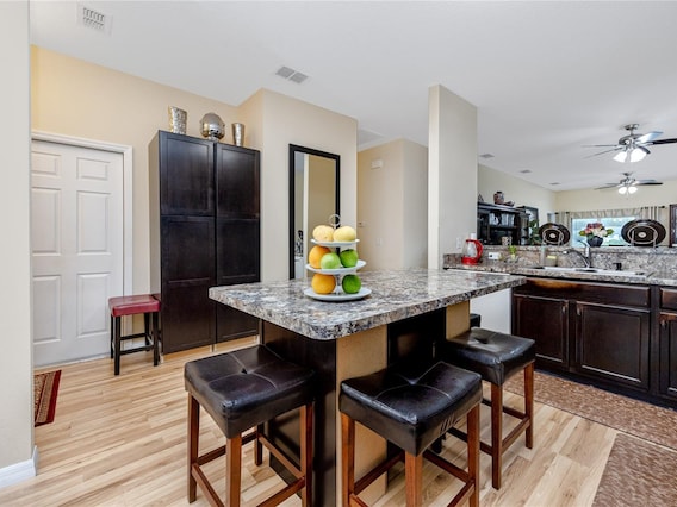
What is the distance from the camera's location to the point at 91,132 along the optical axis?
3.11 m

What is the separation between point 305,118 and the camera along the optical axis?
3854 mm

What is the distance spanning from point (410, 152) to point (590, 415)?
421cm

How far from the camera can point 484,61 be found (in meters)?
2.81

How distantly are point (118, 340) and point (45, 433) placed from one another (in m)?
0.91

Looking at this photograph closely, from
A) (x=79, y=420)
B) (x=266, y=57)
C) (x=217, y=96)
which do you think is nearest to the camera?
(x=79, y=420)

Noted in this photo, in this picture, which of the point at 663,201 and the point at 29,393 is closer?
the point at 29,393

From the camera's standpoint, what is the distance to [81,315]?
3133 millimetres

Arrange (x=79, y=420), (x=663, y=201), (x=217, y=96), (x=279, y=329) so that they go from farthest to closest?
(x=663, y=201), (x=217, y=96), (x=79, y=420), (x=279, y=329)

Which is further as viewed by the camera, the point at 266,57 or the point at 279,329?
the point at 266,57

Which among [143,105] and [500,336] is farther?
[143,105]

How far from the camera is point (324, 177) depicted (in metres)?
4.04

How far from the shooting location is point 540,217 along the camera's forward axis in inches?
349

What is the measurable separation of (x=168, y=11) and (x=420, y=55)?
6.51ft

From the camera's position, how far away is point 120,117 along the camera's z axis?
128 inches

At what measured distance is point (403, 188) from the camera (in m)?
5.13

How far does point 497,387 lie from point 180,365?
272 cm

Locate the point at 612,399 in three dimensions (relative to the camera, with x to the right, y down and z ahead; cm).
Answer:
(202, 107, 228)

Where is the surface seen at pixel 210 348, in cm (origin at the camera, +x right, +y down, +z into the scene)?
(-131, 97, 337)

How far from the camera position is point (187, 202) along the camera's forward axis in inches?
122

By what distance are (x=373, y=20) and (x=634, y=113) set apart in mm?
3638

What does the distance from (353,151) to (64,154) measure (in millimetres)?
3021

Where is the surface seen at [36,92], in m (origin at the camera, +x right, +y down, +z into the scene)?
(-2.58, -1.38, 2.86)
